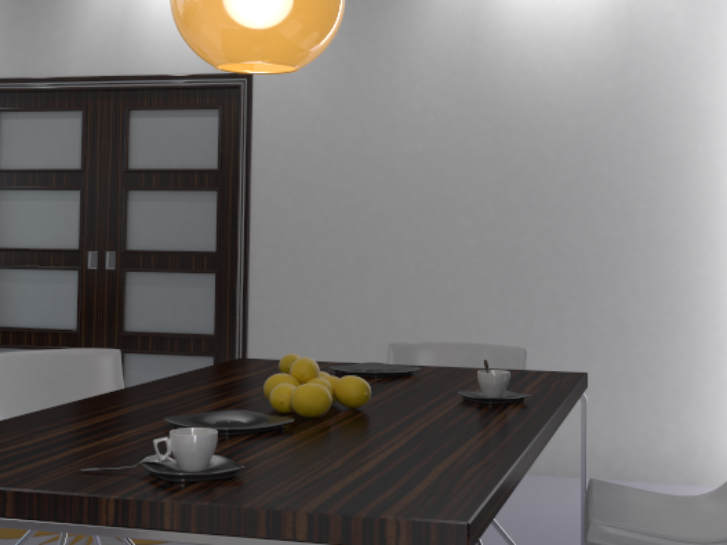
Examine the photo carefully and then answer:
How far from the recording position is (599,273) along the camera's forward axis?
6122mm

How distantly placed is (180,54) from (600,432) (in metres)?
3.01

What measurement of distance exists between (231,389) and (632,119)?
3.47m

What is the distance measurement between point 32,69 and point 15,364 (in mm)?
3439

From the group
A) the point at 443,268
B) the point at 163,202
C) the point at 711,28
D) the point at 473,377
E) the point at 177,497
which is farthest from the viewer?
the point at 163,202

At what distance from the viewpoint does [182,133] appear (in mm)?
6727

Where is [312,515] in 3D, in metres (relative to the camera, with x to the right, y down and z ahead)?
(-0.07, 0.36, 1.84)

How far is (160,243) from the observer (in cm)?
677

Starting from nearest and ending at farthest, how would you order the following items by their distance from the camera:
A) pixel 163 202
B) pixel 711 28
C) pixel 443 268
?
pixel 711 28, pixel 443 268, pixel 163 202

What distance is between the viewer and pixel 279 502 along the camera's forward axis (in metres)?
1.89

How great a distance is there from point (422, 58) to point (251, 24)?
408 cm

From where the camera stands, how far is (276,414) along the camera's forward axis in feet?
9.16

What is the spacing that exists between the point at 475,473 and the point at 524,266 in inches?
163

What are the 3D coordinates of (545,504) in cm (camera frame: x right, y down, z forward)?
(81, 103, 557)

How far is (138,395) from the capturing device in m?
3.09

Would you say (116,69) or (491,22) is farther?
(116,69)

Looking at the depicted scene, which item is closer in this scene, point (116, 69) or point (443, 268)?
point (443, 268)

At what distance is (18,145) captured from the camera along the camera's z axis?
6.99 meters

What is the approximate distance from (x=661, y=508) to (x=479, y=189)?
123 inches

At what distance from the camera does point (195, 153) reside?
6710 millimetres

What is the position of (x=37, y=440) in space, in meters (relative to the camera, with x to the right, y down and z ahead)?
(-0.63, 0.32, 2.41)

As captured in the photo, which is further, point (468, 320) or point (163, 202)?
point (163, 202)

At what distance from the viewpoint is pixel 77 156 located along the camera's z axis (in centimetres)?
689
